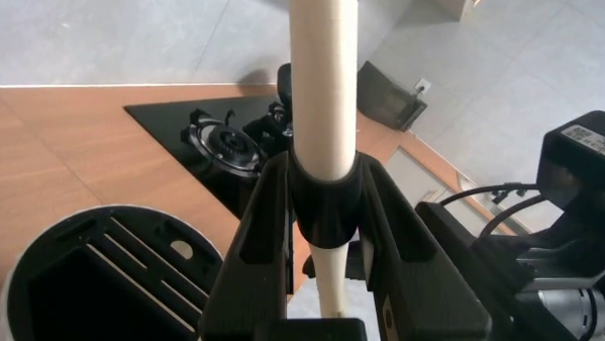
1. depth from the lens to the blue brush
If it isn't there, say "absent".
absent
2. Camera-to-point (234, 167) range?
71.2 centimeters.
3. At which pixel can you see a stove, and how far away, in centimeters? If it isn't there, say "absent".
(223, 145), 70.3 centimeters
